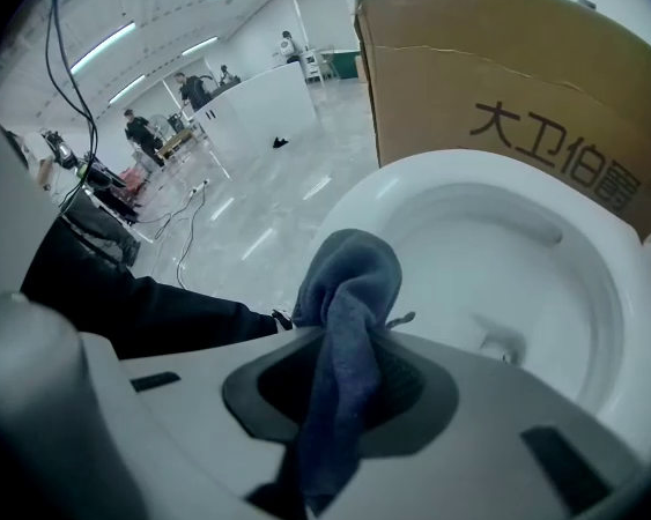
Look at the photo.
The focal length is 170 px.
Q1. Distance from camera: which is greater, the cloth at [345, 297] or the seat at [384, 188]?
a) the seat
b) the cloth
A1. a

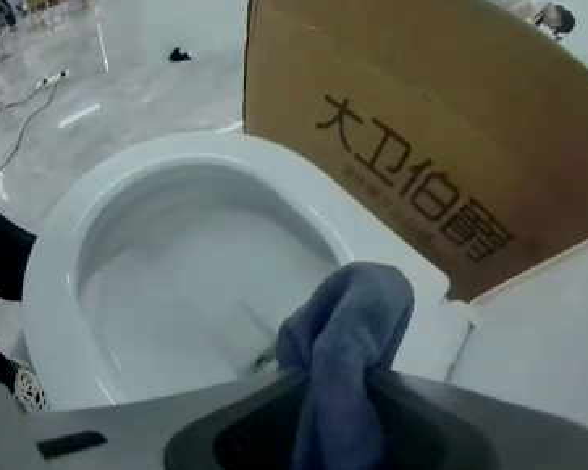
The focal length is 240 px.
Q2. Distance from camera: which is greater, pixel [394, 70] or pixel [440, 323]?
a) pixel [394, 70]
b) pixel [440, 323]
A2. a

